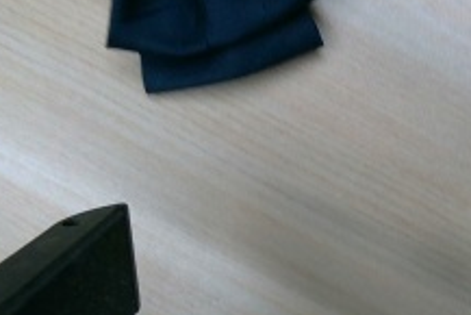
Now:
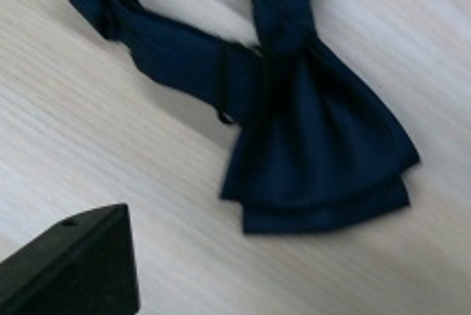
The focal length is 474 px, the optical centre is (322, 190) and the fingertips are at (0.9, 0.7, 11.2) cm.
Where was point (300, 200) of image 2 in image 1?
[196, 45]
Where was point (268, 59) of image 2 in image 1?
out of view
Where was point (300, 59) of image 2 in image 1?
out of view
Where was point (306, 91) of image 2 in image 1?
out of view
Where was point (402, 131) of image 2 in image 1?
out of view
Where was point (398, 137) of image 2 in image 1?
out of view
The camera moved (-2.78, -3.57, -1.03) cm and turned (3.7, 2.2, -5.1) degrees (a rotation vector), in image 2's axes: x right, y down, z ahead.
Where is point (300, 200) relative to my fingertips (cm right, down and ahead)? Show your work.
In image 1: (196, 45)
Lens distortion: small
Corrected for the turn = (196, 45) rotated by (-3.7, -2.2, 5.1) degrees = (191, 65)
Disparity in y = 65 - 200 = -135 px
Pixels from centre = 65 - 190 = -125 px
Depth = (focal length * move down - pixels from centre * move ahead) / disparity = (474 * (-3.57) - (-125) * (-1.03)) / (-135) = (-1692.18 - 128.75) / (-135) = -1820.93 / (-135) = 13.5 cm
Right of the camera = (x - centre x) * depth / focal length = (300 - 322) * 13.5 / 474 = -0.6 cm
Down from the camera = (y - centre y) * depth / focal length = (200 - 190) * 13.5 / 474 = 0.3 cm
Offset = (right, down, depth) - fingertips = (-0.6, 0.3, 13.5) - (0.9, 0.7, 11.2) = (-1.5, -0.4, 2.3) cm
Between the fingers? no
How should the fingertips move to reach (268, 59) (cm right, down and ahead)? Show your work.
In image 1: out of view, so can't triangulate
Estimated depth: about 12.9 cm
Right of the camera = (x - centre x) * depth / focal length = (268 - 322) * 12.9 / 474 = -1.5 cm
Down from the camera = (y - centre y) * depth / focal length = (59 - 190) * 12.9 / 474 = -3.6 cm
Offset = (right, down, depth) - fingertips = (-1.5, -3.6, 12.9) - (0.9, 0.7, 11.2) = (-2.4, -4.3, 1.7) cm
Between the fingers? no
